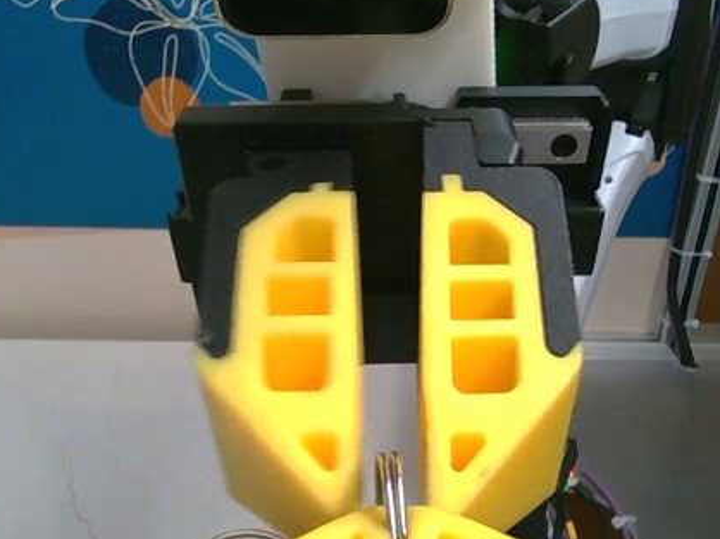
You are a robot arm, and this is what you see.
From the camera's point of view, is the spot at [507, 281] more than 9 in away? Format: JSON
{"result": false}
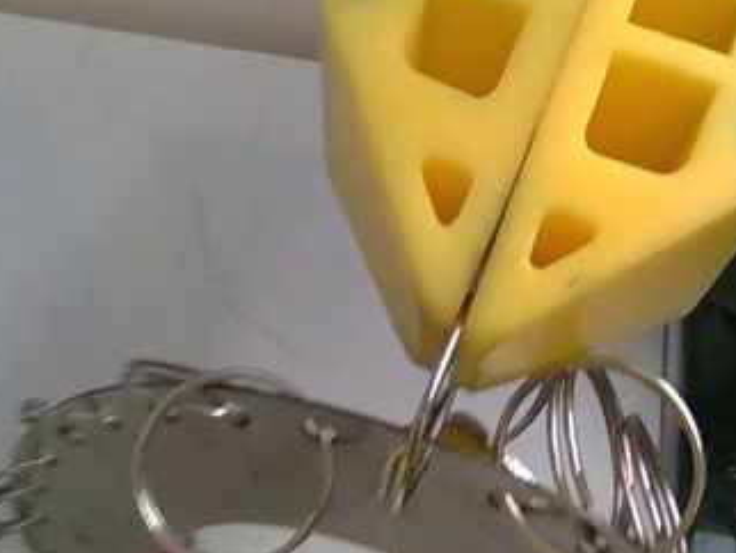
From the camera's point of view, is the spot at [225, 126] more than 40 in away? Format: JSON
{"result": false}
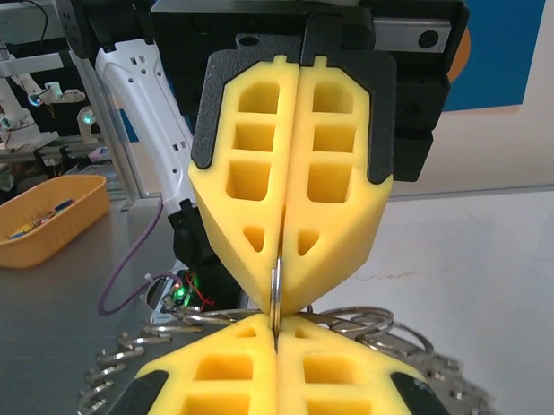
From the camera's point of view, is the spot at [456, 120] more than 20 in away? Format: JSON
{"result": true}
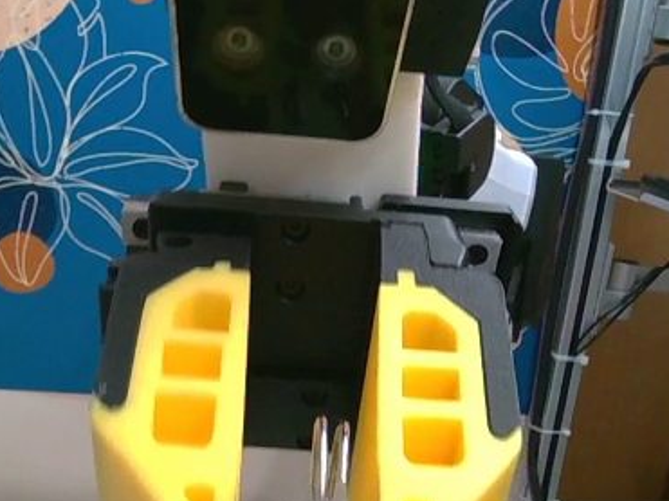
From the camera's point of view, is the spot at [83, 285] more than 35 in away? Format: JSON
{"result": false}
